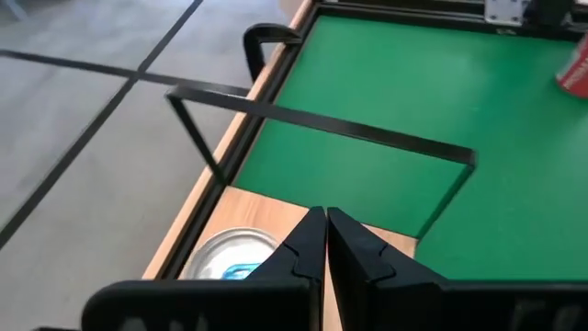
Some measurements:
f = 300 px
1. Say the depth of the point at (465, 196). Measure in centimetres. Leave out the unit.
33.7
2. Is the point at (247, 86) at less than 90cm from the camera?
No.
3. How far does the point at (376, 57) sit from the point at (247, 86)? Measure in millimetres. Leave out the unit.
1266
